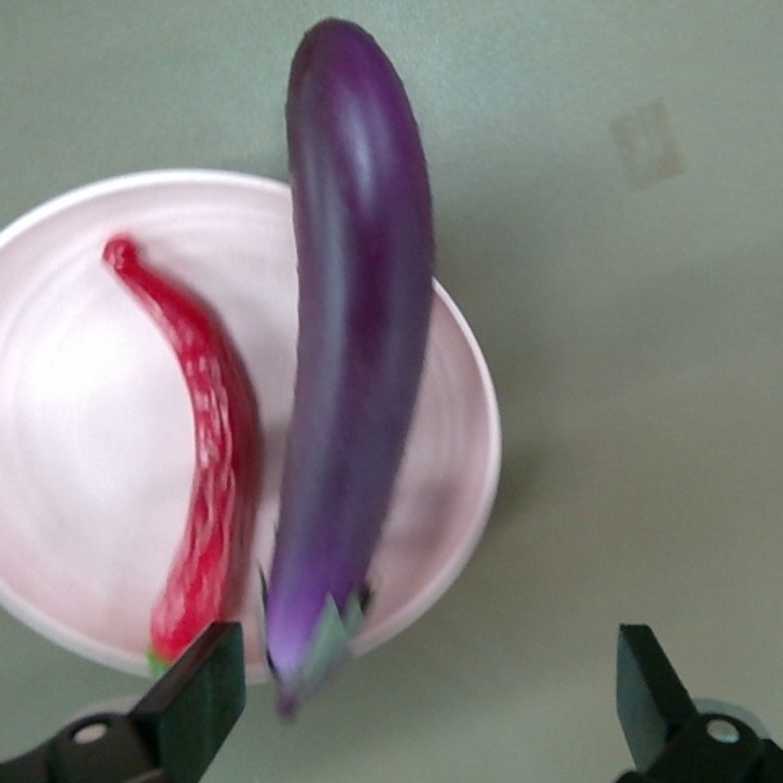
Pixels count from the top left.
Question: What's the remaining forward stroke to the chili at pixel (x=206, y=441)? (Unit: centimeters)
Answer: 7.2 cm

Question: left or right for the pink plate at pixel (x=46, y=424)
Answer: Left

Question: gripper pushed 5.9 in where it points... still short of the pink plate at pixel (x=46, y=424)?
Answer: No

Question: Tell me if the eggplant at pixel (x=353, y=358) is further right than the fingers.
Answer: No

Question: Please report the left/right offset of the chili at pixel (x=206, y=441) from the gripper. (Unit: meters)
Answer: Left by 0.088 m

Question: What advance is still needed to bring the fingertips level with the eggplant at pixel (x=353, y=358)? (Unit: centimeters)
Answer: 2.8 cm

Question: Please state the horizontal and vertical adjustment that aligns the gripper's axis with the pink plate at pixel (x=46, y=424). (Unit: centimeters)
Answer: Left by 15.0 cm, then up by 4.6 cm

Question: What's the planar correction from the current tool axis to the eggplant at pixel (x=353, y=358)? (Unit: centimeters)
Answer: Left by 2.5 cm, then up by 7.2 cm

